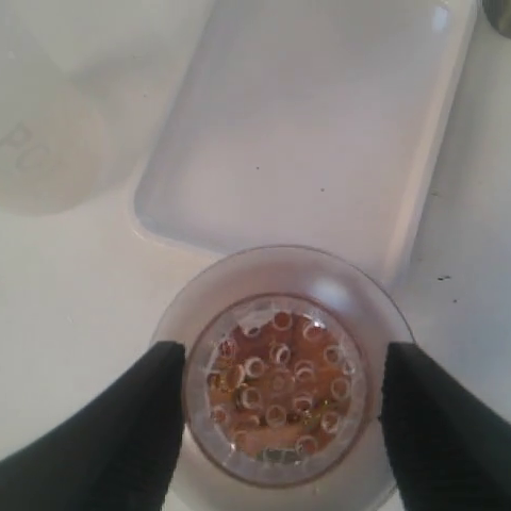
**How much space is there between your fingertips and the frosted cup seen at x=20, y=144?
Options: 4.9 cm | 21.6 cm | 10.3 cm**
21.6 cm

